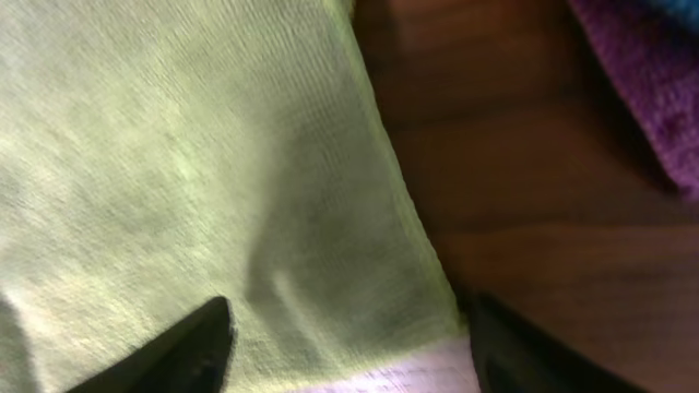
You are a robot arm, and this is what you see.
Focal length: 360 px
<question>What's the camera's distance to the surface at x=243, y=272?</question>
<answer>4.4 inches</answer>
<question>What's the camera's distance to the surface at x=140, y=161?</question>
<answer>4.5 inches</answer>
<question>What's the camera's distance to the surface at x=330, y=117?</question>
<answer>3.9 inches</answer>
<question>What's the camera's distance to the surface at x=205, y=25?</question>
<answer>4.0 inches</answer>
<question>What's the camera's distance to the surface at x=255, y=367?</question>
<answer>4.5 inches</answer>
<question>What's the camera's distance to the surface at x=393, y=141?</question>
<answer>3.8 inches</answer>
